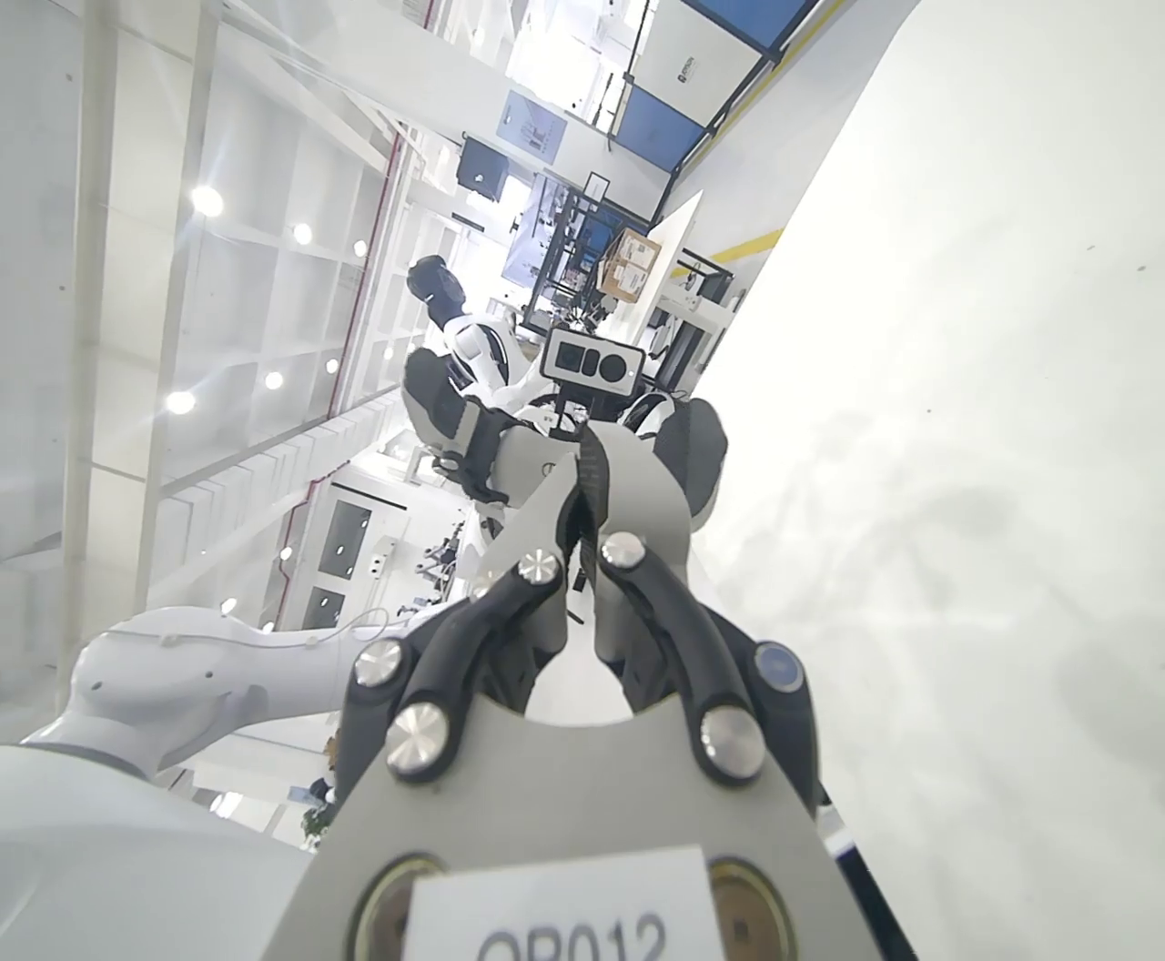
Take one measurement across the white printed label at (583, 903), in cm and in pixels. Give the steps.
Real size ~ 3.4 cm
Opposite edges: (410, 903), (713, 903)
Size in the image = 713 - 410 = 303 px
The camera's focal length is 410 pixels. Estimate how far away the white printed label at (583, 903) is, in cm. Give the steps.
Depth = focal length * real size / size in the image = 410 * 3.4 / 303 = 4.6 cm
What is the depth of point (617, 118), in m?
3.947
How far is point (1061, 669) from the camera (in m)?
0.151
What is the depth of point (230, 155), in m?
3.047
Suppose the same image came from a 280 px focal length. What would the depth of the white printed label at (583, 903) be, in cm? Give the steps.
Depth = focal length * real size / size in the image = 280 * 3.4 / 303 = 3.1 cm
